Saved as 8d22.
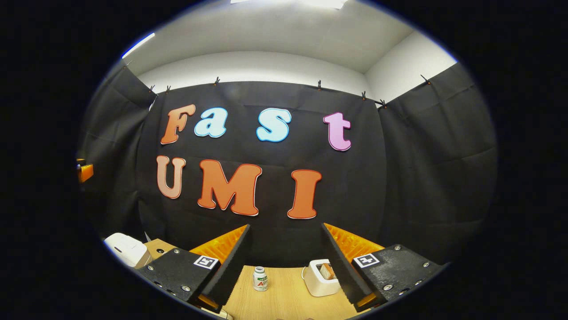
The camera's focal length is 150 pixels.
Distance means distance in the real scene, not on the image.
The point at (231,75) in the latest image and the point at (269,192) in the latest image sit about 126.8 centimeters from each other.
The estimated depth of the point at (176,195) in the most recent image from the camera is 68.4 centimeters.
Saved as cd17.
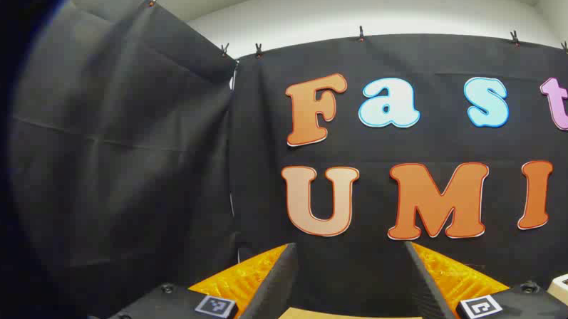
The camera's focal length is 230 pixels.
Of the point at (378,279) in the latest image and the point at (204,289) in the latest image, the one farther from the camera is the point at (378,279) in the latest image.
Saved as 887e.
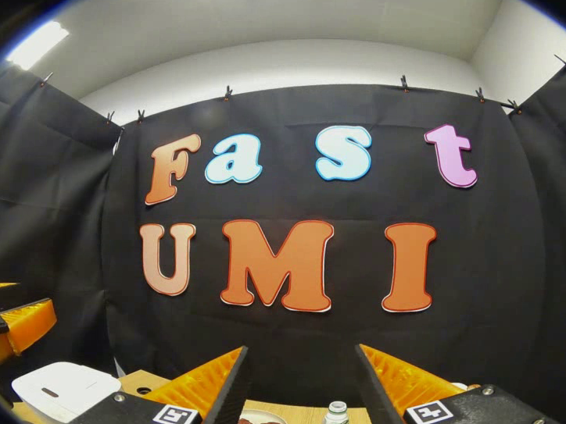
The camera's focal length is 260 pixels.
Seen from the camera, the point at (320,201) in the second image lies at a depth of 88.1 centimeters.
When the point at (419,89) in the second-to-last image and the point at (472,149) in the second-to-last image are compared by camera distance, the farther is the point at (419,89) in the second-to-last image.
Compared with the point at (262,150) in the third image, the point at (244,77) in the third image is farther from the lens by 20.0 centimeters.
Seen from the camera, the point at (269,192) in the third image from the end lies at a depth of 72.6 centimeters.
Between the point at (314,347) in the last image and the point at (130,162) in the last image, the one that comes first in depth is the point at (314,347) in the last image.
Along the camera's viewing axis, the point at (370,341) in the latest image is 63.3 centimeters out.
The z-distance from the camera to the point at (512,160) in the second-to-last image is 49.8 centimeters.
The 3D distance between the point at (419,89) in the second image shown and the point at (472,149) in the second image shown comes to 33.7 centimeters.
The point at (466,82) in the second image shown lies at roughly 62.0 centimeters from the camera.
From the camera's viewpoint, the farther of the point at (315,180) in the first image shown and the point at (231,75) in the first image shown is the point at (231,75) in the first image shown.
